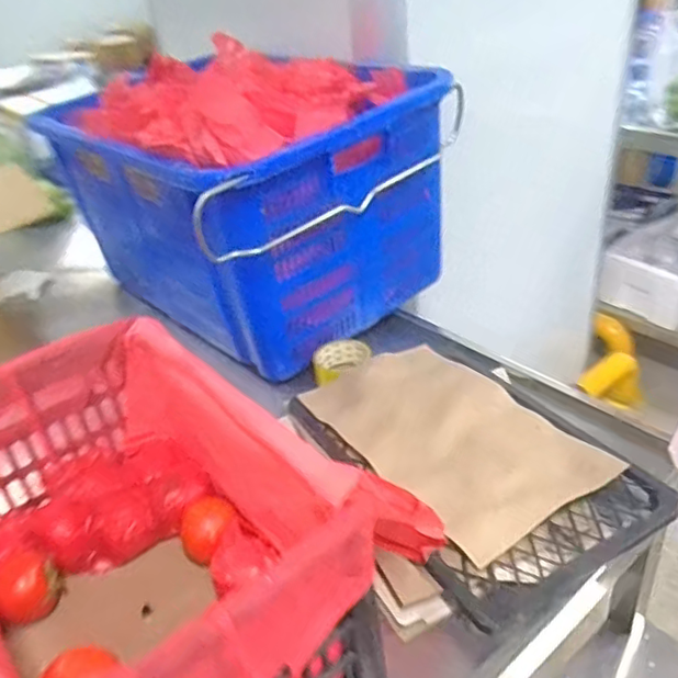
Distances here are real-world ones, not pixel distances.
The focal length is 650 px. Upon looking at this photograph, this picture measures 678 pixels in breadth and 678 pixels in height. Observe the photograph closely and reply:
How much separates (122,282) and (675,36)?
170.7 cm

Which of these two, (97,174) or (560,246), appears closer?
(97,174)

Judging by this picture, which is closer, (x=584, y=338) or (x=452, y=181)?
(x=452, y=181)

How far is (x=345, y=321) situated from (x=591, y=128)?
43.70 inches

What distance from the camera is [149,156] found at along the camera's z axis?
2.772 ft

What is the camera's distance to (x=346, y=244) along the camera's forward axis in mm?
960

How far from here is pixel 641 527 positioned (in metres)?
0.69

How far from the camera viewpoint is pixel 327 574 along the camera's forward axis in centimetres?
47.1

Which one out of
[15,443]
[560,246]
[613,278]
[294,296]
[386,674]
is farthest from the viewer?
[613,278]

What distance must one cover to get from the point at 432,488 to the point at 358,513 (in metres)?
0.29

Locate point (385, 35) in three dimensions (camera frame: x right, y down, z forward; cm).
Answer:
(8.0, -52.2, 111.5)

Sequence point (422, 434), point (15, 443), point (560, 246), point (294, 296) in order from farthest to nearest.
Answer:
point (560, 246)
point (294, 296)
point (422, 434)
point (15, 443)

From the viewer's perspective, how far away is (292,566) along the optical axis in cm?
44.0

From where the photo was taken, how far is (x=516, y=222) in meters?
1.89

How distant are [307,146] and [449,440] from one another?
41.4 cm

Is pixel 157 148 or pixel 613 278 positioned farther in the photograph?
pixel 613 278

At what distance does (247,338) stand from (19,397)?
0.34m

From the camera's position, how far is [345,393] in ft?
3.01

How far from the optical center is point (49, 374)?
2.336ft

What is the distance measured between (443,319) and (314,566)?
5.333 ft

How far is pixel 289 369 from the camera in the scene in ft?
3.31

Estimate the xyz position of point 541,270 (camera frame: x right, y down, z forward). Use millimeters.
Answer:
(617, -209, 1977)

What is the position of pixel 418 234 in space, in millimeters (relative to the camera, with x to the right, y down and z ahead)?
(131, -173, 1070)
